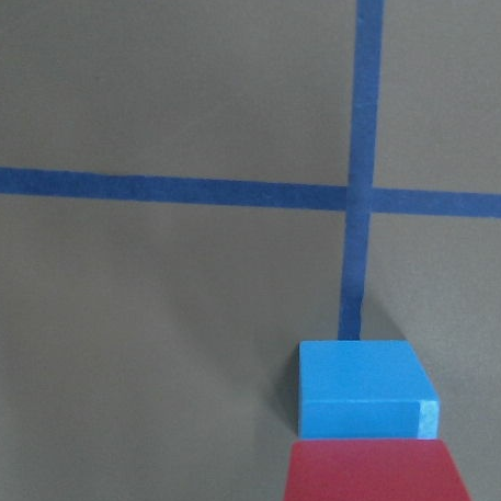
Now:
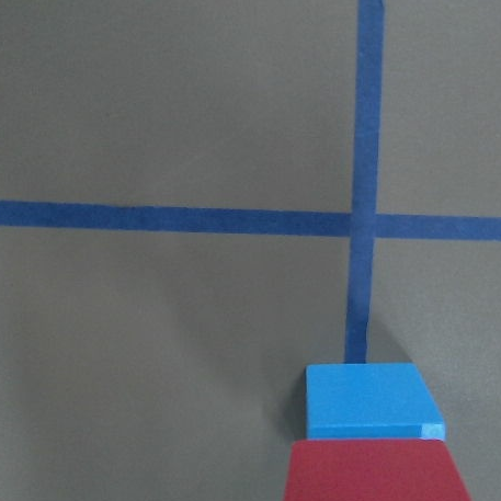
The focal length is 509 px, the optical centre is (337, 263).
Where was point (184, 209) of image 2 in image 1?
[176, 180]
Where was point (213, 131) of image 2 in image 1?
[206, 98]
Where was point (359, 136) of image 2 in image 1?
[356, 107]
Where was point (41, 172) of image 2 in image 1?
[27, 138]
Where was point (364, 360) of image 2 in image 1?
[358, 336]
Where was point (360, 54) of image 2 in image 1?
[359, 21]
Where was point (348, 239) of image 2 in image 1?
[343, 213]
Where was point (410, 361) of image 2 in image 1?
[404, 338]
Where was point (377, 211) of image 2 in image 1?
[374, 185]
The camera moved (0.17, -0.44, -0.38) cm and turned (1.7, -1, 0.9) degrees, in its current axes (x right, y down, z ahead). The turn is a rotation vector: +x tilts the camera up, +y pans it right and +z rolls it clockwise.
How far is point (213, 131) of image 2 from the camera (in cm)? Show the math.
Match in image 1: (206, 98)
Lens distortion: small
Corrected for the turn = (206, 98) rotated by (-1.7, 1, -0.9) degrees = (214, 117)
Disparity in y = 117 - 131 = -14 px
Pixels from centre = 117 - 263 = -146 px
Depth = (focal length × move down - pixels from centre × move ahead) / disparity = (509 × (-0.44) - (-146) × (-0.38)) / (-14) = (-223.96 - 55.48) / (-14) = -279.44 / (-14) = 20.0 cm
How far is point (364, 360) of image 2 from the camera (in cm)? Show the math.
Match in image 1: (358, 336)
Lens distortion: small
Corrected for the turn = (358, 336) rotated by (-1.7, 1, -0.9) degrees = (368, 351)
Disparity in y = 351 - 360 = -9 px, too small to triangulate
Depth ≈ 22.4 cm
